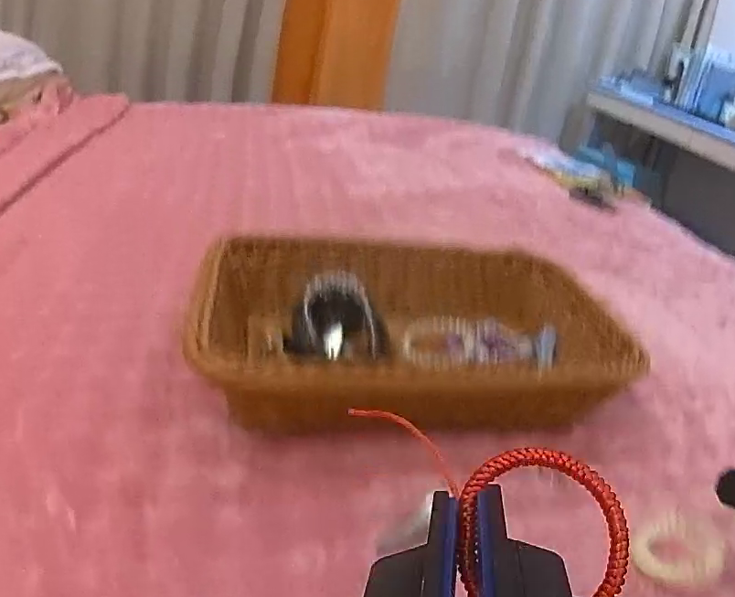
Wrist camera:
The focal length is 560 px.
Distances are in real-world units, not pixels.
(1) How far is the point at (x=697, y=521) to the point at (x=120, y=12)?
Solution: 2180 mm
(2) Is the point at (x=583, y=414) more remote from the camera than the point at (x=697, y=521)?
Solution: Yes
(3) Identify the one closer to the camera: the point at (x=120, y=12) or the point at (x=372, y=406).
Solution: The point at (x=372, y=406)
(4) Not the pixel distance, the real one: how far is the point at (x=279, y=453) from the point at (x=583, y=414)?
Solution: 202 mm
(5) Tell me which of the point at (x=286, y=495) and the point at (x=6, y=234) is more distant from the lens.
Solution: The point at (x=6, y=234)
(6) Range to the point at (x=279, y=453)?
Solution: 313 mm
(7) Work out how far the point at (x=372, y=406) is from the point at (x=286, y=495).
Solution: 70 mm
